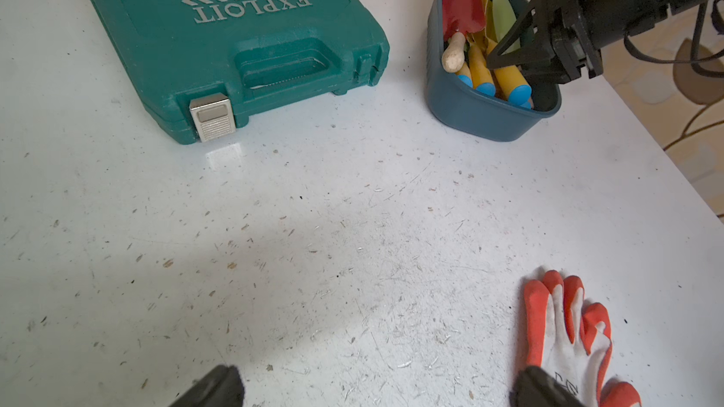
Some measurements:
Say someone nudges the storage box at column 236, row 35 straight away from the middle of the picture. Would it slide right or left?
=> left
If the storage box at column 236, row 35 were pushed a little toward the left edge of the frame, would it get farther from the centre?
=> yes
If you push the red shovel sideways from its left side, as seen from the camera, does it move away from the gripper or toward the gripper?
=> away from the gripper
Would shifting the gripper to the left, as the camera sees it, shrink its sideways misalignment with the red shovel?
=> no
